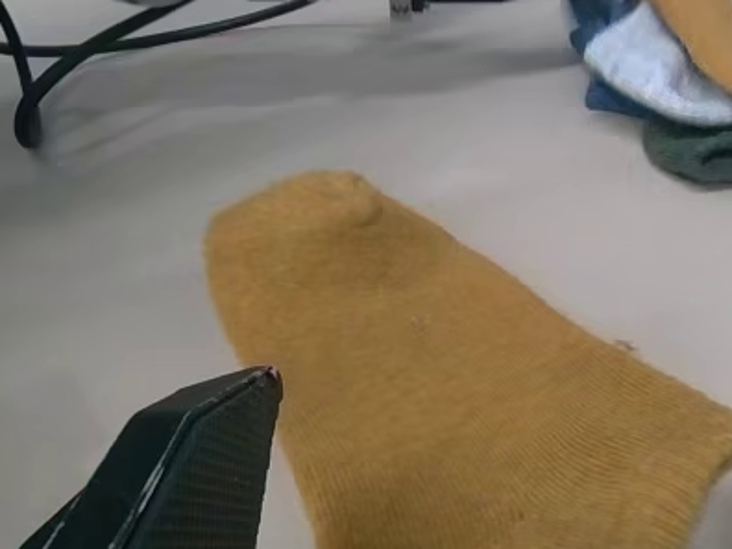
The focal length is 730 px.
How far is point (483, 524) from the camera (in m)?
0.138
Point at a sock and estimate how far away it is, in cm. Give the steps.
Pixel: (505, 475)
Edges: (311, 521), (689, 387)
Apparent size = √((689 − 311)² + (521 − 387)²) = 401 px
Physical size ≈ 8.6 cm
Depth = focal length × physical size ÷ apparent size = 730 × 8.6 ÷ 401 = 15.7 cm
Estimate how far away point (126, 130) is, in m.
0.300
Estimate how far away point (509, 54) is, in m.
0.343
